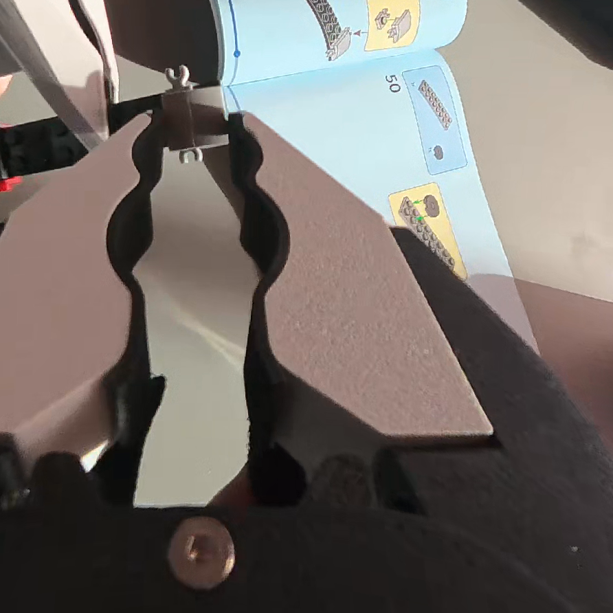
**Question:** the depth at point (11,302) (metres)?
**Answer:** 0.076 m.

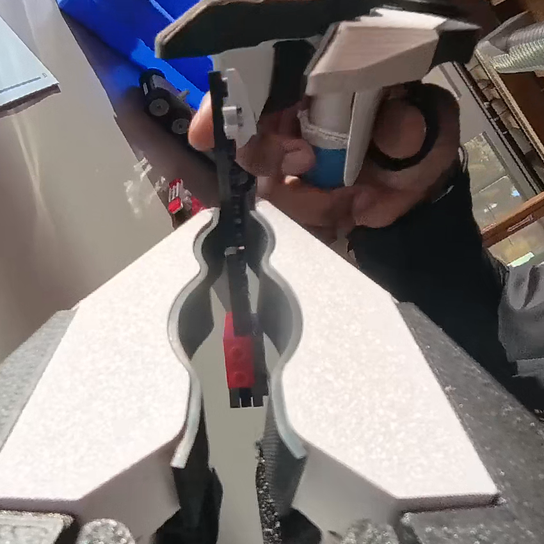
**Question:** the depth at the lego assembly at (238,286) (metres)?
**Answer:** 0.145 m.

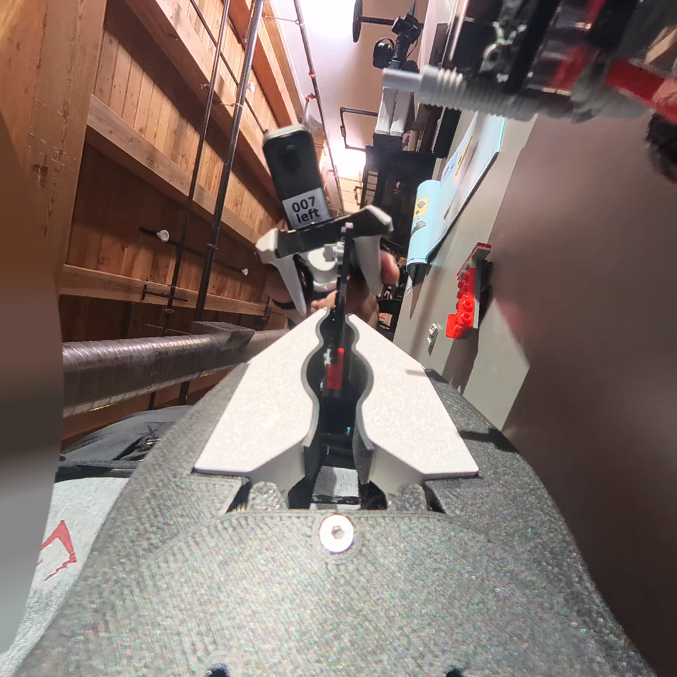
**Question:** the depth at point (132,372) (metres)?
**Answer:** 2.138 m.

